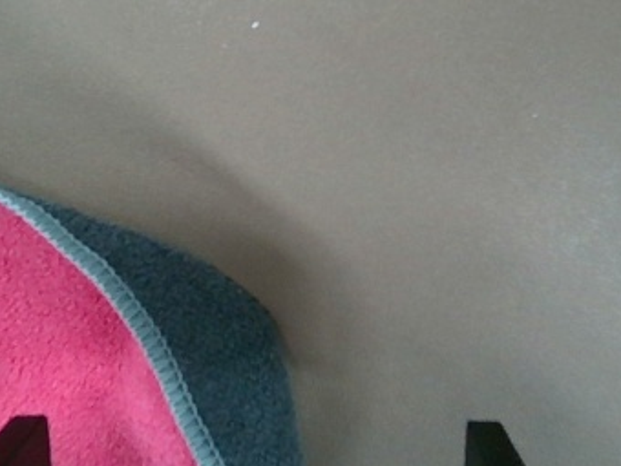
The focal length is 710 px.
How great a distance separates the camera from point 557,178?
18.5 centimetres

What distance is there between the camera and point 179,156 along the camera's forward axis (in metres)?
0.176

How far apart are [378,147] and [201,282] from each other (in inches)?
2.20

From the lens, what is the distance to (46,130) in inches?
6.77

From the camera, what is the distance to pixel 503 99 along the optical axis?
179mm

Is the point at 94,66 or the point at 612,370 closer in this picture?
the point at 94,66

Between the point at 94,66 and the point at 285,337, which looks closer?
the point at 94,66

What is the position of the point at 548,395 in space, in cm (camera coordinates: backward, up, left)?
(-19.9, -4.5, -6.6)

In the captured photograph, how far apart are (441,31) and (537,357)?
92mm

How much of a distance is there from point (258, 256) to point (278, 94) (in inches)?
1.66

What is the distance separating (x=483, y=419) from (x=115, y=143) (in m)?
0.123

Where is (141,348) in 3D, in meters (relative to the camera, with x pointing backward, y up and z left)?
(-0.175, -0.028, 0.041)

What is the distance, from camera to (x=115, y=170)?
0.176 meters

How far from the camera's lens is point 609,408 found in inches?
7.91

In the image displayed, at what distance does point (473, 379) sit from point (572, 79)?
8.4 centimetres

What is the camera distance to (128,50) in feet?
0.554

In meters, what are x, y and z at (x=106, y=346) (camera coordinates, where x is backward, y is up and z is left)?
(-0.181, -0.028, 0.051)

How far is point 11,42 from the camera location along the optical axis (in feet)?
0.545

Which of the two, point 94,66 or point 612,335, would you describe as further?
point 612,335

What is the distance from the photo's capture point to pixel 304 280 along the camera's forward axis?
0.612ft

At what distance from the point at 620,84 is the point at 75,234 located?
5.54 inches
